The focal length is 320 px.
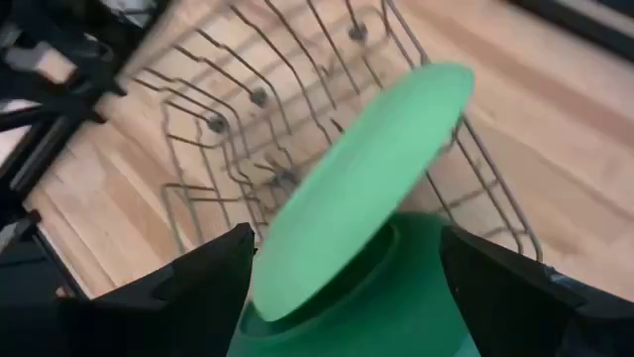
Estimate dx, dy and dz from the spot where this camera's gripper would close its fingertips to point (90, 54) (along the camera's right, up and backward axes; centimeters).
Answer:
(-18.8, 11.5, -13.6)

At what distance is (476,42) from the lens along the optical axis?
1.355 feet

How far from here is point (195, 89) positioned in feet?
1.697

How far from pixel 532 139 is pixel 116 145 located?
2.081ft

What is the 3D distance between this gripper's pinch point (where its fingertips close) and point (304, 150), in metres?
0.356

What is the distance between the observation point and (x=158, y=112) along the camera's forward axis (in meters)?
0.540

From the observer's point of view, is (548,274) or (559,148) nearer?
(548,274)

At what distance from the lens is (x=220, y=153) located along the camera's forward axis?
0.496 metres

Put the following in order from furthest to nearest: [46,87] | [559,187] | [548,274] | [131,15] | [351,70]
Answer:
[131,15], [351,70], [559,187], [46,87], [548,274]

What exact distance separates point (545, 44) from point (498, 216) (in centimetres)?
22.1

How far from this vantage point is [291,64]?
0.483 m

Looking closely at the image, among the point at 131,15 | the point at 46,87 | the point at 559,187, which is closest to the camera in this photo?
the point at 46,87

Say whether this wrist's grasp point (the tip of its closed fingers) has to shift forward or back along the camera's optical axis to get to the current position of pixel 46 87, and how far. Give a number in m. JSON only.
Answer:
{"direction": "forward", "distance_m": 0.138}

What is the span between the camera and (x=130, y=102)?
56.0cm

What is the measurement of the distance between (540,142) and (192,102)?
0.498m

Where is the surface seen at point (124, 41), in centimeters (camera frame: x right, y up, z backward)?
(-34.0, 23.9, -55.3)

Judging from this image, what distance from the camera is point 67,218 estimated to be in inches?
22.15

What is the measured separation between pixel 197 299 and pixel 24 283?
73.1 cm

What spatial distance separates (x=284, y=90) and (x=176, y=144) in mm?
200

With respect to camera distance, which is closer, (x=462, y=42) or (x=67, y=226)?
(x=462, y=42)

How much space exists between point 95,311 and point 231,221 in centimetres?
45.0

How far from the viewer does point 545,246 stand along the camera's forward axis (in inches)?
14.22

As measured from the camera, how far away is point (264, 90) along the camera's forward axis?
0.490 metres

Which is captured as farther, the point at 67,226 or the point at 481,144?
the point at 67,226

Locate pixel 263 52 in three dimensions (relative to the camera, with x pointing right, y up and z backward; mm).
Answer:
(-88, 198, -501)

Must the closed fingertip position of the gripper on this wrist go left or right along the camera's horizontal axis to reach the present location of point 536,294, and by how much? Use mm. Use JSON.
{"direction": "right", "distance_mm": 34}

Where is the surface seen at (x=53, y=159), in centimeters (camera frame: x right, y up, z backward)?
(-49.2, 3.6, -58.7)
